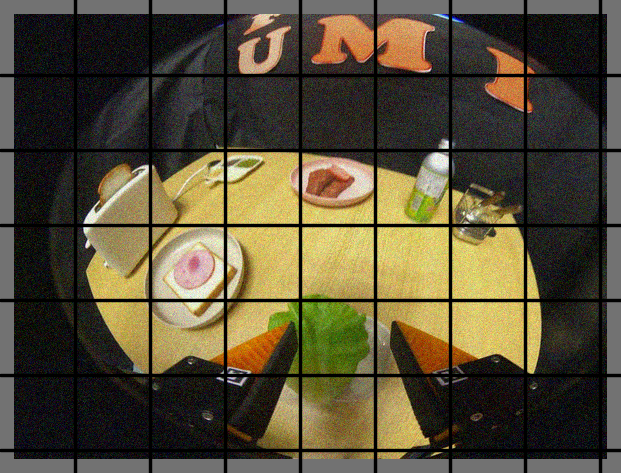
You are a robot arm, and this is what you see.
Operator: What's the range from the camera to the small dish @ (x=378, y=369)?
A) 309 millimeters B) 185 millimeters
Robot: B) 185 millimeters
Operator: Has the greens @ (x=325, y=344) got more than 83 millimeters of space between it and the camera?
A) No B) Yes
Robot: B) Yes
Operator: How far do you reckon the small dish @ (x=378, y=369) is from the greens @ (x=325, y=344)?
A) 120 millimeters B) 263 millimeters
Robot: A) 120 millimeters
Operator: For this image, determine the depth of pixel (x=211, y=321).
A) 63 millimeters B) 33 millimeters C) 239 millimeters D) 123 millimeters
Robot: C) 239 millimeters
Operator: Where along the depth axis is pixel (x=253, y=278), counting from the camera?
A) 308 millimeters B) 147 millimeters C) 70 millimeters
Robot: A) 308 millimeters
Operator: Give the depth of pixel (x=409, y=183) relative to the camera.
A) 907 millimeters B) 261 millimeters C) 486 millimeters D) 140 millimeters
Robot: C) 486 millimeters
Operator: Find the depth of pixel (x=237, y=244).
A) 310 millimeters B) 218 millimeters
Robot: A) 310 millimeters
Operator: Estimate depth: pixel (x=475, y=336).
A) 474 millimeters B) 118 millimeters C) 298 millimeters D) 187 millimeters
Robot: D) 187 millimeters
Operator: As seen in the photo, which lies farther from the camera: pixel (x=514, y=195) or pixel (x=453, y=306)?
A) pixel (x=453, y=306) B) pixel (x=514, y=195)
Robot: B) pixel (x=514, y=195)
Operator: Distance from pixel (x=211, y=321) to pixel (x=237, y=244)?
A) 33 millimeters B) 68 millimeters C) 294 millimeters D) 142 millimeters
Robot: D) 142 millimeters
